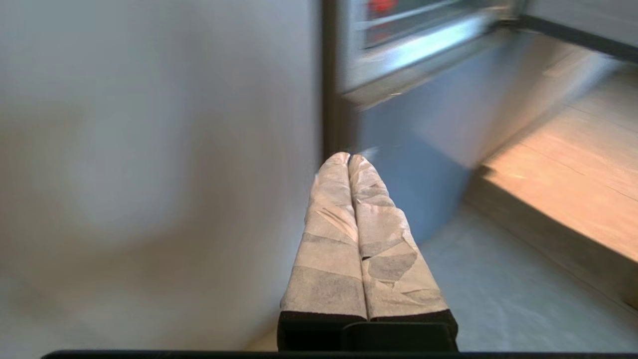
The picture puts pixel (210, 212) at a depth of 600 mm.
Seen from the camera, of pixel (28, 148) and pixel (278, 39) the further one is pixel (278, 39).
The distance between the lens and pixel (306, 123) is 626 mm.
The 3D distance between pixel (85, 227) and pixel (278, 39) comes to 386 mm.
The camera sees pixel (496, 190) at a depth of 1516 mm.
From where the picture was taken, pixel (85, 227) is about 464 mm away.
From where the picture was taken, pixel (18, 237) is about 415 mm away.
